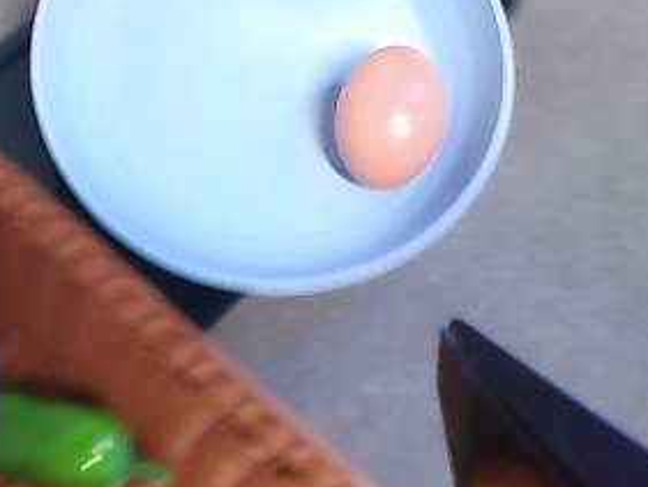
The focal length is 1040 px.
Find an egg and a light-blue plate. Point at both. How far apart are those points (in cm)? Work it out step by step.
Egg: pixel (395, 100), depth: about 45.1 cm
Light-blue plate: pixel (211, 8), depth: about 50.7 cm
Offset across the image: about 9.2 cm
Depth offset = 50.7 - 45.1 = 5.6 cm
Total distance = sqrt(offset across the image^2 + depth offset^2) = sqrt(9.2^2 + 5.6^2) = 10.8 cm
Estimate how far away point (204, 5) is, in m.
0.508
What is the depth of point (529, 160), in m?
0.489
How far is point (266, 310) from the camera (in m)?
0.448
